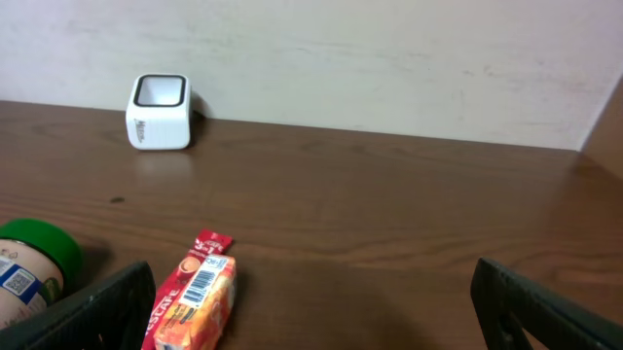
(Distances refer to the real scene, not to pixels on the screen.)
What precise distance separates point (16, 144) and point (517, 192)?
0.748 m

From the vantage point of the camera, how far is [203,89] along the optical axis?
0.580m

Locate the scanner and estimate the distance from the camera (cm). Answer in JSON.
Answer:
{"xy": [158, 111], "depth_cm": 45.5}

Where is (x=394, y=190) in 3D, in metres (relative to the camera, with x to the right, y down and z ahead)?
(0.120, 0.023, 0.442)

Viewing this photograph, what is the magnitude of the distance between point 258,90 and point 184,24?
161 millimetres

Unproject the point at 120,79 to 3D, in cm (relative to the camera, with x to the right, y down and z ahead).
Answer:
(-34.4, -17.3, 57.3)

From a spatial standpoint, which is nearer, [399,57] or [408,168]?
[408,168]

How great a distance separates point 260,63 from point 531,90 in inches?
19.43

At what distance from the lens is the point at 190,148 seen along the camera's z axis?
495 mm

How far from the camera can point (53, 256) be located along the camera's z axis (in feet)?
0.750

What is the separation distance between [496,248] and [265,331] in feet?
0.895

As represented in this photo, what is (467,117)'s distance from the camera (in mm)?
599

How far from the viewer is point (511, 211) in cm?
42.4

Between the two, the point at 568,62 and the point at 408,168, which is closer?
the point at 408,168

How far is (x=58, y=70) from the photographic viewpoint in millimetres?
566

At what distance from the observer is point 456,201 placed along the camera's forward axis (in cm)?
43.2

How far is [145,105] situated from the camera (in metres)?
0.459

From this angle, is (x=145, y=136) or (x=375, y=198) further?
(x=145, y=136)
